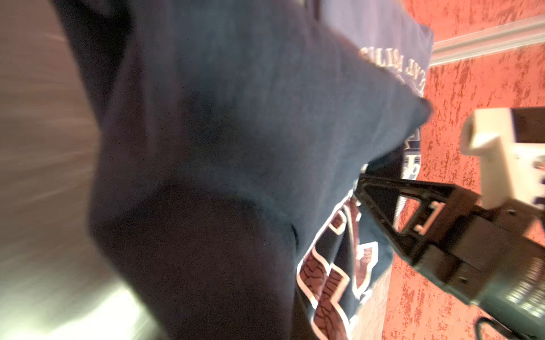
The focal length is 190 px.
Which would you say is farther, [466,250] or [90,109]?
[466,250]

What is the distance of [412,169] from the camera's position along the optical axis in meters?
0.197

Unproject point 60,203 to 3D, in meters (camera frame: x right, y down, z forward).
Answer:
(-0.079, 0.012, 0.071)

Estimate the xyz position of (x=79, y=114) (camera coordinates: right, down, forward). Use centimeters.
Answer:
(-7.2, -1.9, 7.2)

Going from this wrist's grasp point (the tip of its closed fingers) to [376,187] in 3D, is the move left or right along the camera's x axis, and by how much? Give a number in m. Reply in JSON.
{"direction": "right", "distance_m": 0.104}

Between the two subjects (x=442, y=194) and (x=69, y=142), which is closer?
(x=69, y=142)

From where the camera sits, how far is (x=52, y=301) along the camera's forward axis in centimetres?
7.3

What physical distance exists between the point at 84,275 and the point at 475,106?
627 mm

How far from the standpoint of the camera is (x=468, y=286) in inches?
4.80

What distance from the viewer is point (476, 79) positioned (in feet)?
1.327

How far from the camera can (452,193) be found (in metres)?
0.149

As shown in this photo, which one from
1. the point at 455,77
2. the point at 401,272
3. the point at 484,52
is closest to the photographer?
the point at 484,52

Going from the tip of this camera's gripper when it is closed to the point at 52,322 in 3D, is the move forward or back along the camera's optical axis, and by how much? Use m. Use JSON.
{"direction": "back", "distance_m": 0.020}

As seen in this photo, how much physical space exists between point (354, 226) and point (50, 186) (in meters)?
0.200

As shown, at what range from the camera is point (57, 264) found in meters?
0.073

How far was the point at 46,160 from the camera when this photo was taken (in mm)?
68

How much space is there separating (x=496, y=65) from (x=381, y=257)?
47.9 centimetres

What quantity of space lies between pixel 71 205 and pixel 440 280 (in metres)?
0.210

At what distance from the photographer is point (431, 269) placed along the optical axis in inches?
5.30

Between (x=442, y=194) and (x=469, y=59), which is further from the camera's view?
(x=469, y=59)

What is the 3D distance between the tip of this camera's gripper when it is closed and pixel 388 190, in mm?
146

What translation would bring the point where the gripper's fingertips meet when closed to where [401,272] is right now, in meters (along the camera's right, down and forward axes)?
(0.330, 0.195, 0.386)

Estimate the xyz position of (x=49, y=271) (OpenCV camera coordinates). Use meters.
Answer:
(-0.083, 0.036, 0.072)

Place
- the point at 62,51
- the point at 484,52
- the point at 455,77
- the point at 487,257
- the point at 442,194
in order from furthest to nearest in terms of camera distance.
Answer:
the point at 455,77, the point at 484,52, the point at 442,194, the point at 487,257, the point at 62,51

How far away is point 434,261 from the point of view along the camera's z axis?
0.135 metres

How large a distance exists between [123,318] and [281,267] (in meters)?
0.080
